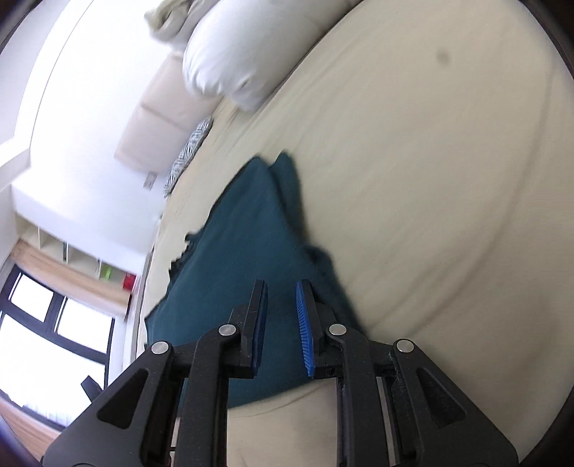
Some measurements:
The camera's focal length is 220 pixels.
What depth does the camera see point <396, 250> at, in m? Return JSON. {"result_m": 0.12}
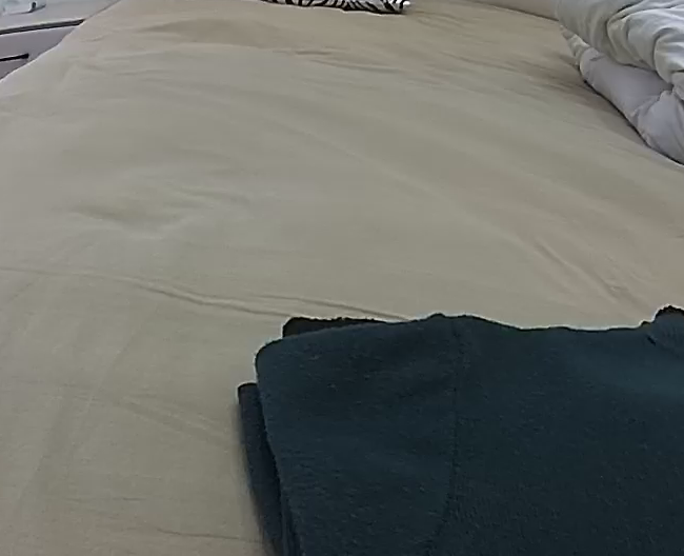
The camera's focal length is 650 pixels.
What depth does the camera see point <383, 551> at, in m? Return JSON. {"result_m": 0.18}
